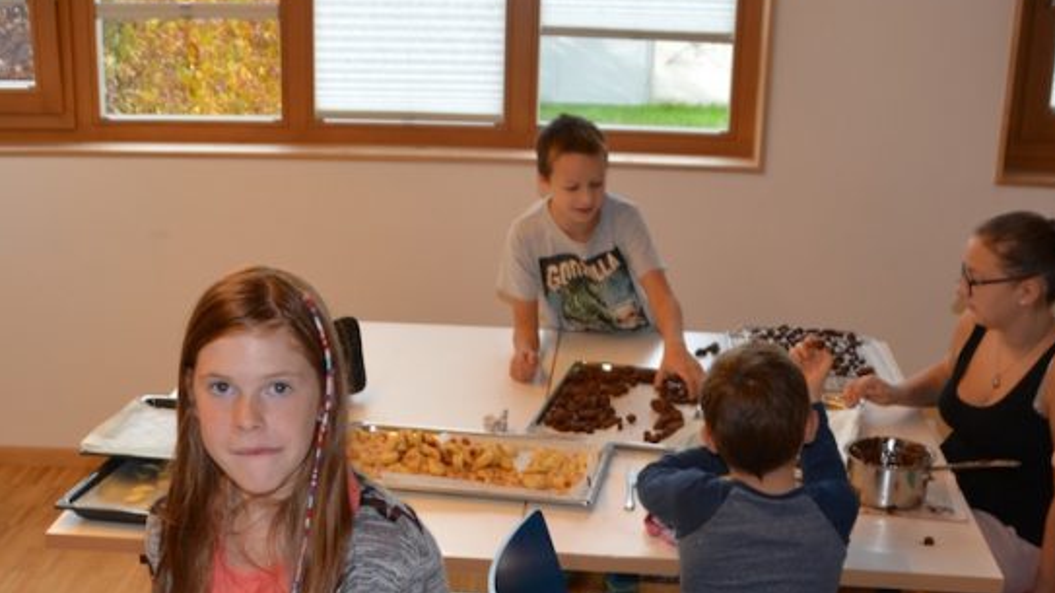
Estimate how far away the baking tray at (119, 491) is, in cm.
257.4
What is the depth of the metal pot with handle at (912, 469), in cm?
259.2
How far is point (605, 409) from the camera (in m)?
3.00
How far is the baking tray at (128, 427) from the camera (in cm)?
271.3
